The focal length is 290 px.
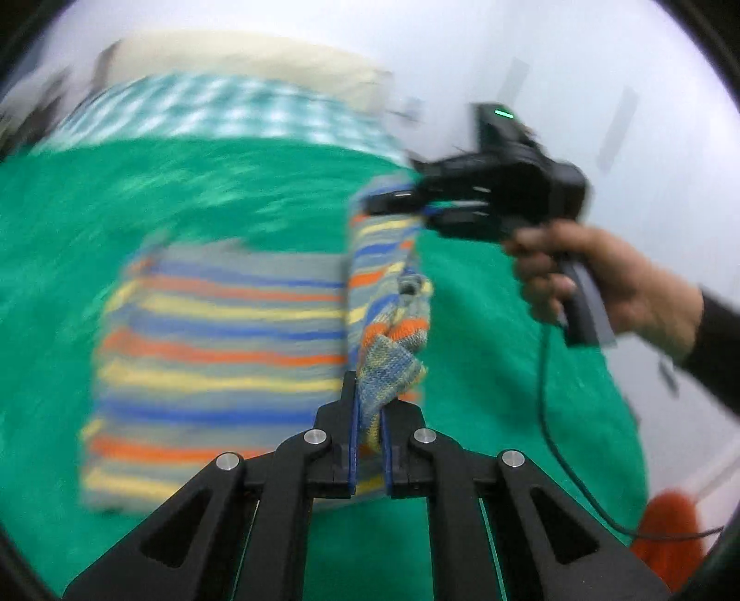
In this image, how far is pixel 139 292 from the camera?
20.2cm

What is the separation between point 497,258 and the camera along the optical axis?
530mm

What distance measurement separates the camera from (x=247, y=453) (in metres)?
0.151

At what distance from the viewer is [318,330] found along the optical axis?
9.88 inches

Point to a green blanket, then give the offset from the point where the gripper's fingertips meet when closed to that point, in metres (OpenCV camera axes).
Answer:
(185, 199), offset (-0.270, -0.193, 0.214)

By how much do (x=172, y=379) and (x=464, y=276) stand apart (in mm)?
397

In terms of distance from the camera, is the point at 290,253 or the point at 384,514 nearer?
the point at 384,514

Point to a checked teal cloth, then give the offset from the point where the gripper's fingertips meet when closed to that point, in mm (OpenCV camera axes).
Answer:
(222, 111), offset (-578, -817, 719)

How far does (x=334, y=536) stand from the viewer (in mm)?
129

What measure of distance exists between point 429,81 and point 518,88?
59.5cm

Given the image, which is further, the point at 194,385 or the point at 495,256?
the point at 495,256

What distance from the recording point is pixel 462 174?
0.181 m

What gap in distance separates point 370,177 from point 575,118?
3.816ft

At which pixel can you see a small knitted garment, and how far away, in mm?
(222,342), 205 mm

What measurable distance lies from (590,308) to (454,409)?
142 mm

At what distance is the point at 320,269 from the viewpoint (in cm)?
31.4

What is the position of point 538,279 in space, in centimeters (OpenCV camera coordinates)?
(13.1, -2.0, 18.8)

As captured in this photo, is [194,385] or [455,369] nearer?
[194,385]

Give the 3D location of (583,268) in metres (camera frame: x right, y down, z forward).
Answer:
(0.162, -0.028, 0.167)

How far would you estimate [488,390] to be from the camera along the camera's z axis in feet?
0.865
